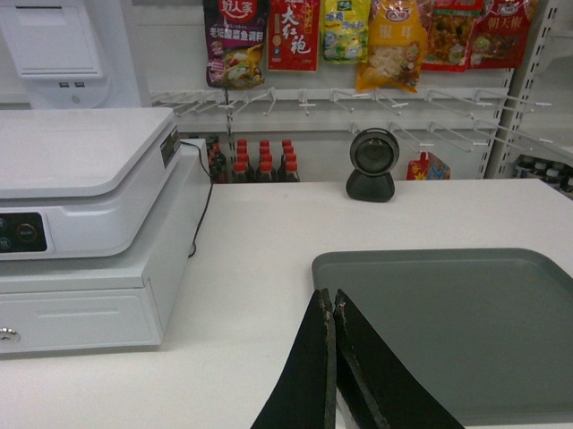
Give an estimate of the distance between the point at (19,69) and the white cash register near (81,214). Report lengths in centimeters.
It's about 40.9 centimeters.
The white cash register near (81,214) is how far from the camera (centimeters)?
Roughly 31.0 centimeters from the viewpoint.
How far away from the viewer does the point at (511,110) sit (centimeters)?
That's 117.5 centimeters.
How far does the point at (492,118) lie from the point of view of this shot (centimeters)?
Estimated at 118.0 centimeters.
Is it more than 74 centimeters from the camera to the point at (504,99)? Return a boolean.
true
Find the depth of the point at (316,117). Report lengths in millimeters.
Somewhere near 1132 millimeters.
